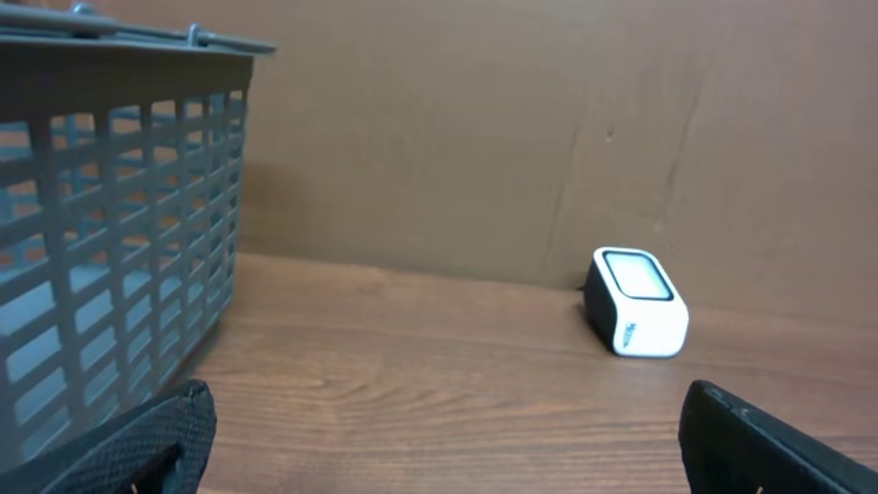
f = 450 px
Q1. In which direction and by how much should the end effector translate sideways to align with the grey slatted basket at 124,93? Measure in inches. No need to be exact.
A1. Left: 6 in.

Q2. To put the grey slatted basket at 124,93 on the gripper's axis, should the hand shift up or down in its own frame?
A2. Up.

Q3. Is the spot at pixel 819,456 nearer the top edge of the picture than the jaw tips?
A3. No.

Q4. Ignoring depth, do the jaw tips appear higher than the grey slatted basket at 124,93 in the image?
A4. No.

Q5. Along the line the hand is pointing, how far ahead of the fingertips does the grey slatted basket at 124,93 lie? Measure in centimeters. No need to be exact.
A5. Around 15 cm.

